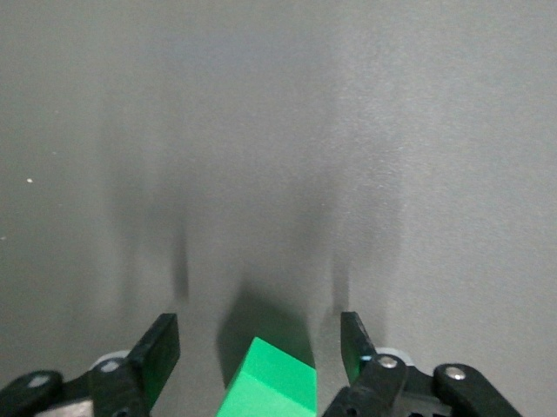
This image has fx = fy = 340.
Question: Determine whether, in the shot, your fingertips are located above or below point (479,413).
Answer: Above.

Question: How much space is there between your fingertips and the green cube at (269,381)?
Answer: 0.034 m.

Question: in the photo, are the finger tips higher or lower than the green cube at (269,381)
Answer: Higher.

